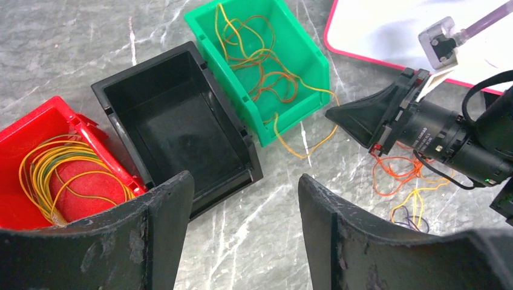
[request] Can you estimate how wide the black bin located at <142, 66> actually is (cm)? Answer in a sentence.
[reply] The black bin located at <142, 66> is roughly 11.9 cm across.
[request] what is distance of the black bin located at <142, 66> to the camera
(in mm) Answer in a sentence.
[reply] The distance between the lens and the black bin located at <142, 66> is 285 mm.
